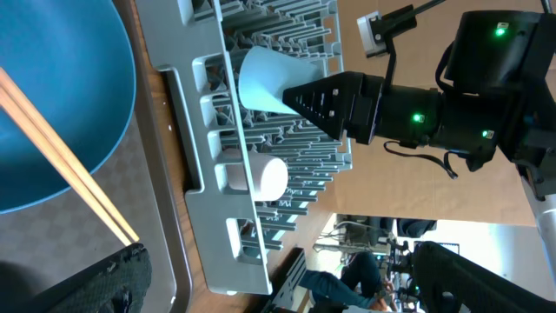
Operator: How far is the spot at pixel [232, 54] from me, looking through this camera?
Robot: Maybe 339mm.
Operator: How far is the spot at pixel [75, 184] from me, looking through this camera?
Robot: Maybe 196mm.
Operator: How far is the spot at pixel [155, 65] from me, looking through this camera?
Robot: Maybe 317mm.
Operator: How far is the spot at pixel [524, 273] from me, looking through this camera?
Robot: Maybe 2942mm.
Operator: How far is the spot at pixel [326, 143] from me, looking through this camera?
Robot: Maybe 707mm.
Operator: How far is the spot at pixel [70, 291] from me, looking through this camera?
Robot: Maybe 62mm.
